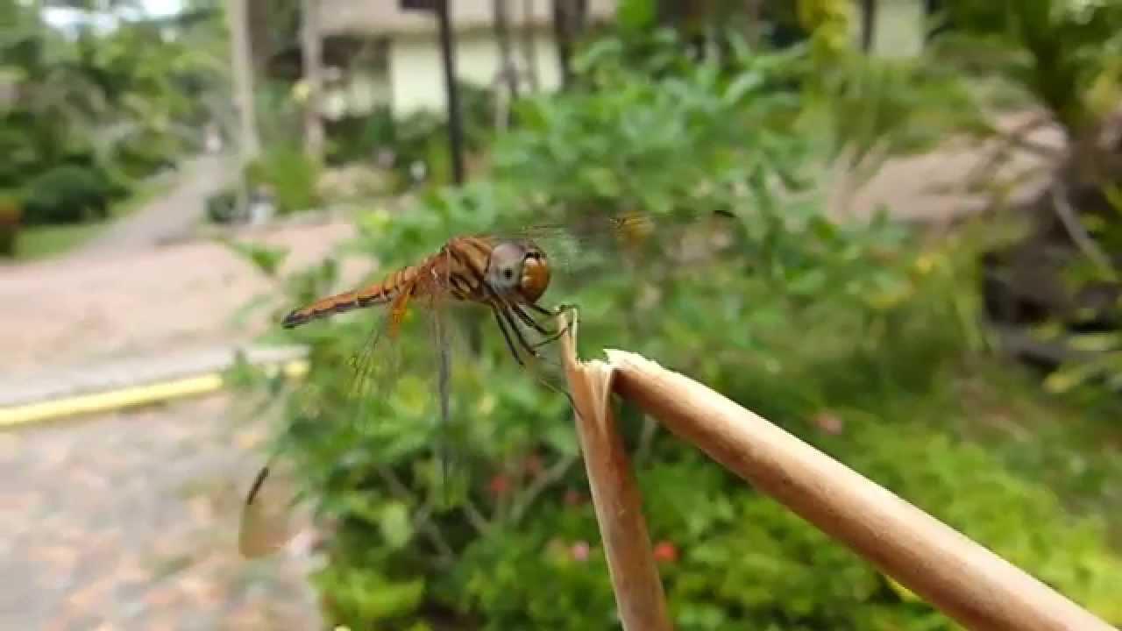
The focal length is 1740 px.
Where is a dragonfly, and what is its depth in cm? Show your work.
Pixel: (436, 287)
Opposite edges: (244, 506), (637, 214)
Size in pixels = √((637 - 244)² + (506 - 214)²) = 490 px
Actual size ≈ 6.2 cm
Depth = focal length × actual size / size in pixels = 1740 × 6.2 / 490 = 22.0 cm
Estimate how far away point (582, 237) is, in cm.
22.7
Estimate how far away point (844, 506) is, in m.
0.18
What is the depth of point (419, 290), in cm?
22.2
